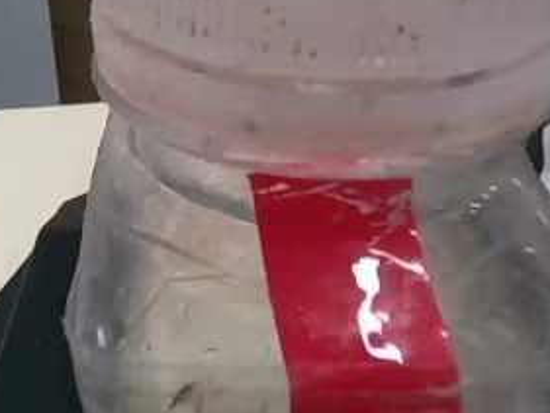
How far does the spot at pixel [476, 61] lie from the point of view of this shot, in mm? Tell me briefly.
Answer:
Looks like 58 millimetres.
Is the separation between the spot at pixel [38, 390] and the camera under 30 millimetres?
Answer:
No
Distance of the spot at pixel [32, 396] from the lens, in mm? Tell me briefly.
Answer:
61 millimetres or so.
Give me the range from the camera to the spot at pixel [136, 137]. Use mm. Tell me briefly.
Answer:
Somewhere near 64 millimetres.
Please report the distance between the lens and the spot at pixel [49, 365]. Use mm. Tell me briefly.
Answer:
About 63 millimetres from the camera.
